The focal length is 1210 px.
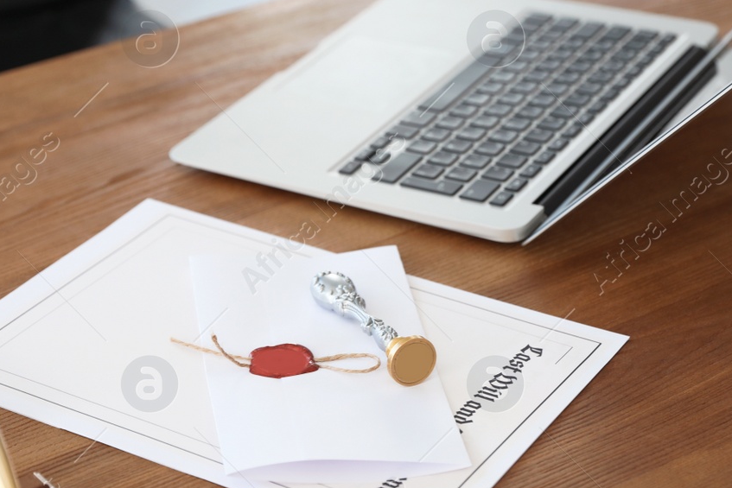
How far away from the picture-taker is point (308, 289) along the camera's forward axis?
2.59ft

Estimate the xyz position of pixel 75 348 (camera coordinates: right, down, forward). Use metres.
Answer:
(-0.18, 0.06, 0.75)

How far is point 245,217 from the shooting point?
34.6 inches

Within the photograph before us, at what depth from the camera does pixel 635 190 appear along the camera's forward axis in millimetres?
901

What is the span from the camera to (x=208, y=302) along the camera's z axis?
780 mm

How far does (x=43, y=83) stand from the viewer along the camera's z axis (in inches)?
41.4

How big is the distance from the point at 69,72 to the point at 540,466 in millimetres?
608

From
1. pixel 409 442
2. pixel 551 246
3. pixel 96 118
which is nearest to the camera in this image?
pixel 409 442

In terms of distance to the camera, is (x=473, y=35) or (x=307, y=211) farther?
(x=473, y=35)

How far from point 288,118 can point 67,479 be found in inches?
15.8

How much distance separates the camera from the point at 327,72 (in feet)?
3.38

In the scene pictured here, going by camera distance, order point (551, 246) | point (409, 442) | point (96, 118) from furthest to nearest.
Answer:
point (96, 118)
point (551, 246)
point (409, 442)

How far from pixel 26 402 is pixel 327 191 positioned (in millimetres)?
280

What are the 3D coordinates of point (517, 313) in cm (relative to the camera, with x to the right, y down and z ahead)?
(10, 4, 77)

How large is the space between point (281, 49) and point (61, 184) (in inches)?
10.3

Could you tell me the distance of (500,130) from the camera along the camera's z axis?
92cm

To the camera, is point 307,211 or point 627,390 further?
point 307,211

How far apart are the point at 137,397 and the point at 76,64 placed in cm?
47

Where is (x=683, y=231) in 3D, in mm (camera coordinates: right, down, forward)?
(220, -9, 853)

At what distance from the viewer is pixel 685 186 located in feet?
2.96

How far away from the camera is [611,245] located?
33.0 inches

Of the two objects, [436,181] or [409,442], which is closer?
[409,442]

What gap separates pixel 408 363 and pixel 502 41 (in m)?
0.44
